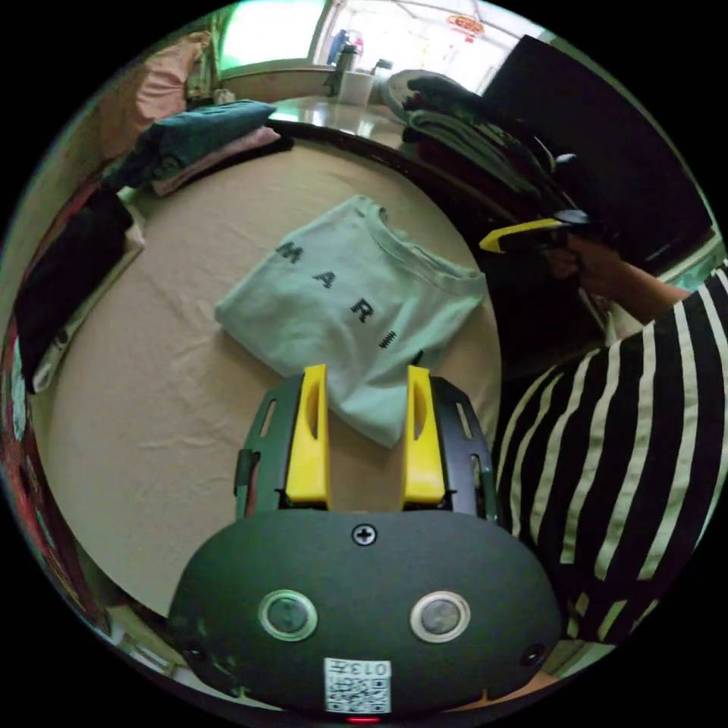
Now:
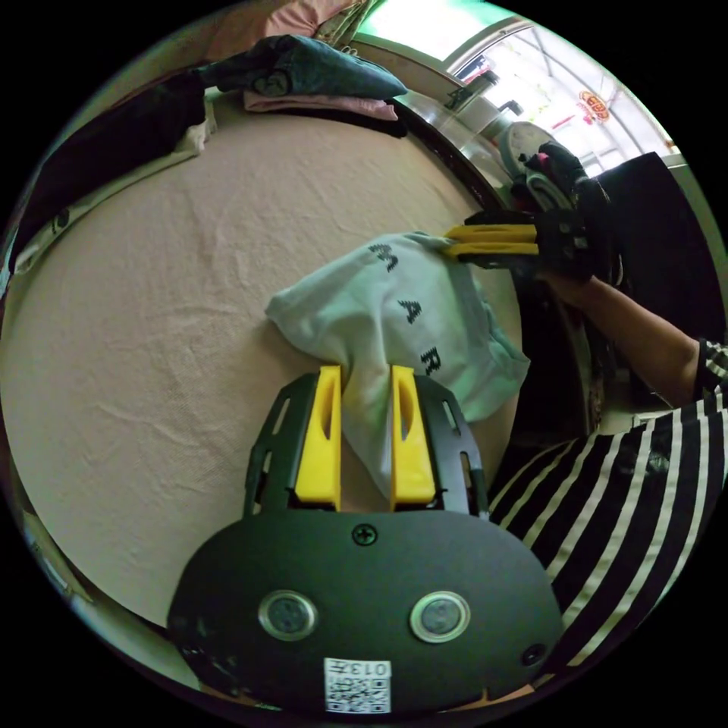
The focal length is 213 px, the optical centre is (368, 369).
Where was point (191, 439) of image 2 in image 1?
[209, 438]
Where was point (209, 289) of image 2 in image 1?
[189, 334]
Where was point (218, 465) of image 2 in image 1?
[231, 449]
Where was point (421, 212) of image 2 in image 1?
[327, 201]
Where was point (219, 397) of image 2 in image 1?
[218, 400]
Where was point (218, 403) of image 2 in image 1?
[219, 404]
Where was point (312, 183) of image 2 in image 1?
[230, 227]
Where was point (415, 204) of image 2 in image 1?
[320, 197]
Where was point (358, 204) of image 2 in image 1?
[270, 223]
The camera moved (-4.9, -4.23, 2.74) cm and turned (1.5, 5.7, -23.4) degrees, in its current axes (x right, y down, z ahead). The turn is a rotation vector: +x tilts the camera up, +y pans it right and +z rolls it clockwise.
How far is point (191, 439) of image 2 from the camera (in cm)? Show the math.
Match in image 1: (209, 438)
Lens distortion: too large to triangulate
Depth by eye ≈ 9.9 cm
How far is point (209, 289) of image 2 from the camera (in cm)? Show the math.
Match in image 1: (189, 334)
Lens distortion: too large to triangulate
Depth by eye ≈ 11.5 cm
